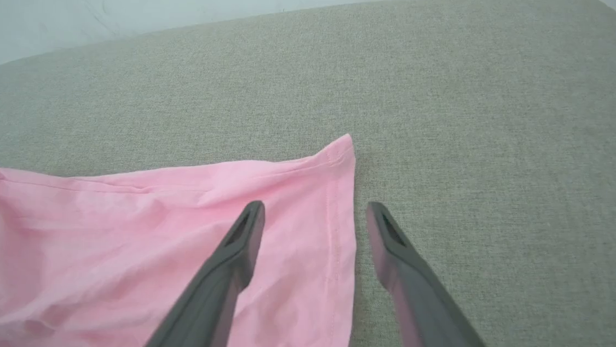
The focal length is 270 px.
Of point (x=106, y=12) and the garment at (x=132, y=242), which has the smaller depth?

The garment at (x=132, y=242)

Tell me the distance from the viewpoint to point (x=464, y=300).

5.9 inches

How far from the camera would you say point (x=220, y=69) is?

12.4 inches

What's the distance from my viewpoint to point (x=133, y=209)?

8.3 inches

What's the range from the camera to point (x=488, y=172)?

7.5 inches

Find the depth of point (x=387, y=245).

3.4 inches

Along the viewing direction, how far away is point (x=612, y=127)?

7.8 inches

